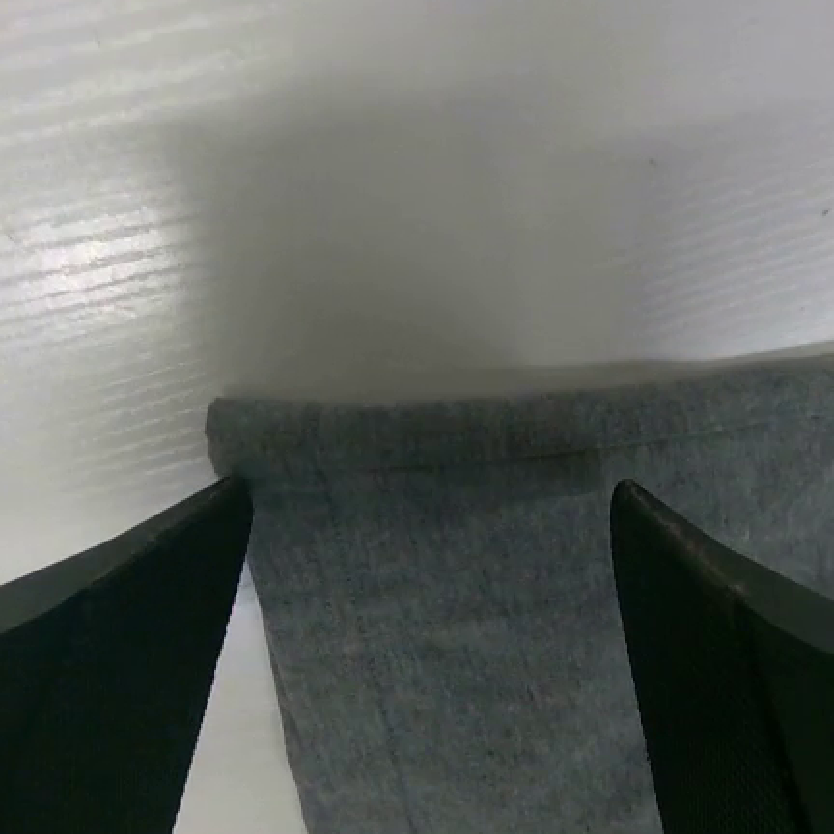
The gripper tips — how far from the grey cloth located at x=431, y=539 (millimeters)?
20 mm
